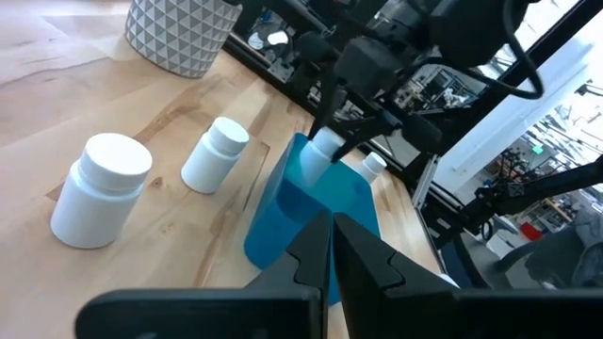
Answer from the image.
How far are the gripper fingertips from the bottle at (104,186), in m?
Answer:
Roughly 0.147 meters.
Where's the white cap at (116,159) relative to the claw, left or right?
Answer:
Left.
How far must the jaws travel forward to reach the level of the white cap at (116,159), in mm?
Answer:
Roughly 75 millimeters.
